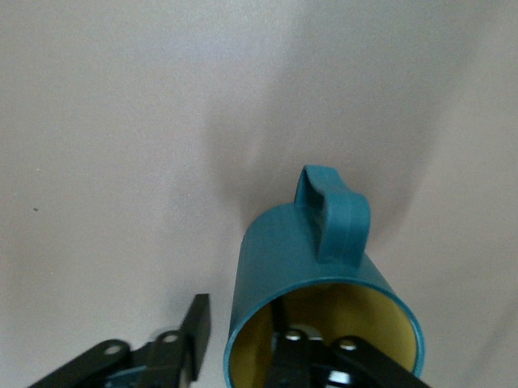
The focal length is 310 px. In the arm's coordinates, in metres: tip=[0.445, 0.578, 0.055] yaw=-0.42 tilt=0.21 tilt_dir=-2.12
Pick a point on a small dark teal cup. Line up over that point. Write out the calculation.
Small dark teal cup: pixel (303, 255)
Spot straight below the gripper: (240, 309)
Error right in the image ≈ 0.029 m
Error up in the image ≈ 0.046 m
Image right, in the arm's axes = (cos(yaw), sin(yaw)) = (cos(-0.42), sin(-0.42)) = (0.913, -0.408)
Image up, in the arm's axes = (-sin(yaw), cos(yaw)) = (0.408, 0.913)
Move = error right * image right + error up * image up = 0.029 * (0.913, -0.408) + 0.046 * (0.408, 0.913) = (0.045, 0.030) m
Target = tip + move = (0.445, 0.578) + (0.045, 0.030) = (0.490, 0.608) m
Distance to move = sqrt(0.045^2 + 0.030^2) = 0.054 m
Lined up already (within 0.02 m)? 0.054 >= 0.02, so no
